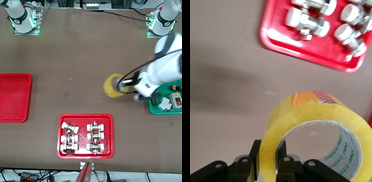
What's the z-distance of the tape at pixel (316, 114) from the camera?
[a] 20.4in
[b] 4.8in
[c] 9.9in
[b]
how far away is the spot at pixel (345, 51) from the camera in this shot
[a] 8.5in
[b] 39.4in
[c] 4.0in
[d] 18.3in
[d]
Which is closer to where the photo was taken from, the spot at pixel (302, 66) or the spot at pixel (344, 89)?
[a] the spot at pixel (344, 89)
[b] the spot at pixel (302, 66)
[b]
